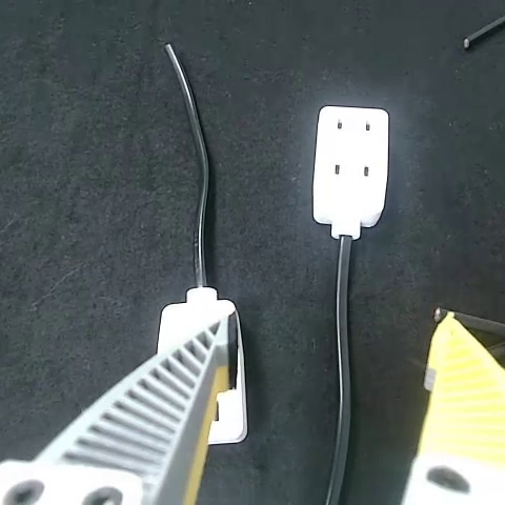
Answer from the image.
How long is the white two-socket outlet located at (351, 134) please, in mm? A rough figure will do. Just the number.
53
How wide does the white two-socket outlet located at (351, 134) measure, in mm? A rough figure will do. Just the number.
29
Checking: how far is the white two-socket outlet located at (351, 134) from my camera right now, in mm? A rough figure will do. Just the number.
196
